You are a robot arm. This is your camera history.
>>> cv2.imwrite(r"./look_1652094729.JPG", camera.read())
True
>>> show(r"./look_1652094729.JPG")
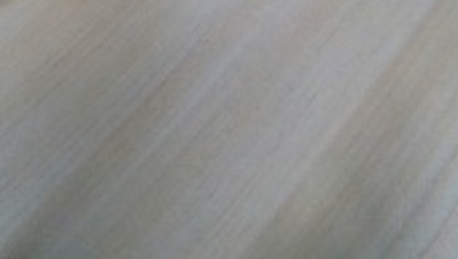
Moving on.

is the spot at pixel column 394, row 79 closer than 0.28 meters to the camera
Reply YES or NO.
YES

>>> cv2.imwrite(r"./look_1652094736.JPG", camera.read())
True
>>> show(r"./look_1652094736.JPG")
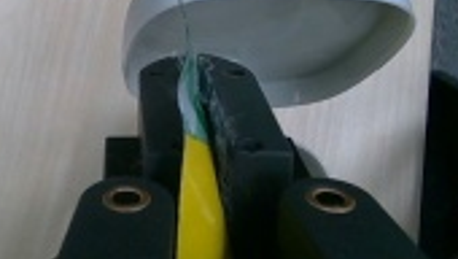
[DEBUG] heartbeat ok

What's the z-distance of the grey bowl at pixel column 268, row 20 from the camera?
0.16 meters

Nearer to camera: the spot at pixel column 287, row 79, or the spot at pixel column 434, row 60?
The spot at pixel column 287, row 79

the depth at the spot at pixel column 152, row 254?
0.06 meters

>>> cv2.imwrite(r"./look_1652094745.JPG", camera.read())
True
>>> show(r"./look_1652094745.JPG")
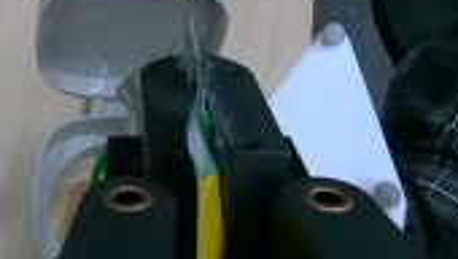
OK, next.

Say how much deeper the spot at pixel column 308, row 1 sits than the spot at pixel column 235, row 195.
0.38 meters

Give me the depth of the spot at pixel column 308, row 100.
0.17 meters

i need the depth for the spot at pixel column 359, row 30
1.35 meters

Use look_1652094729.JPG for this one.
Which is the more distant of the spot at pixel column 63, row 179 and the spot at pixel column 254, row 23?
The spot at pixel column 254, row 23

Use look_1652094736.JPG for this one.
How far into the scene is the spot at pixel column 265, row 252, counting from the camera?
0.09 meters

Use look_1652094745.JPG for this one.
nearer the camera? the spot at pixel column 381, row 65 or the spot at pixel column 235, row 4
The spot at pixel column 235, row 4

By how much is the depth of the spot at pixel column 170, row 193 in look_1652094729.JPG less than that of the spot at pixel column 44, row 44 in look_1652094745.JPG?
0.10 meters

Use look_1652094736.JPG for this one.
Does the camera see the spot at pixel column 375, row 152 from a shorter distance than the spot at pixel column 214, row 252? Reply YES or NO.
NO

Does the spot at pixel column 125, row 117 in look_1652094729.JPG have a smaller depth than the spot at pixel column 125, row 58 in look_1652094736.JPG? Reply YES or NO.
YES

